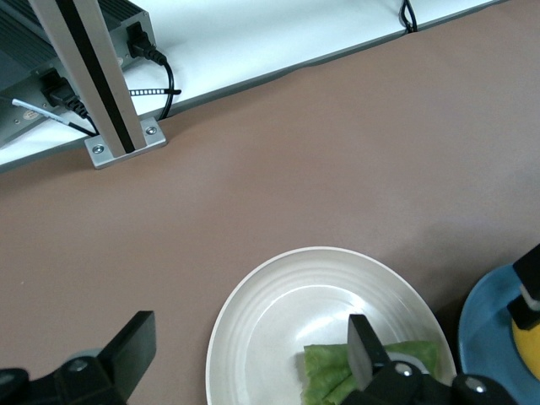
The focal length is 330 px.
Quick check: is the lemon seen at column 527, row 339 more than 40 centimeters away from the fingertips on the gripper, as the crow flies? Format: JSON
Answer: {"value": false}
On which side of the gripper's jaws does the blue plate seen at column 488, row 352 appear in the photo, left or right? Format: JSON
Answer: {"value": "right"}
So the gripper's too close to the blue plate seen at column 488, row 352 — which way should it move in the image, up or down? Format: JSON
Answer: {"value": "up"}
